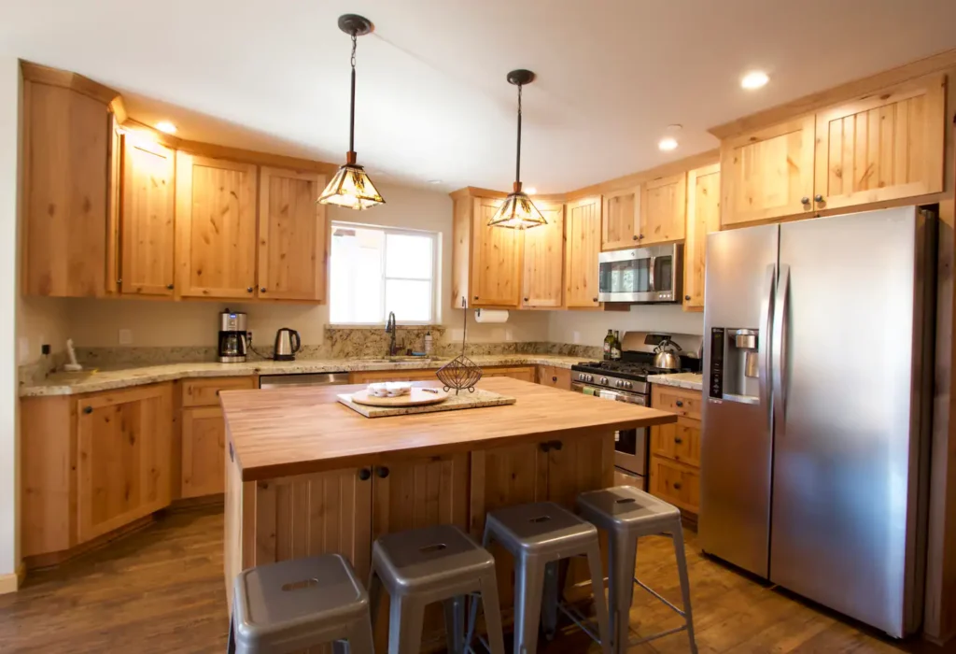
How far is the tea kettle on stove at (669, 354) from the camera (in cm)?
376.6
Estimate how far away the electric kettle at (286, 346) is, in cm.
390.8
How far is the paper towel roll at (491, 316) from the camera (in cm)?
473.4
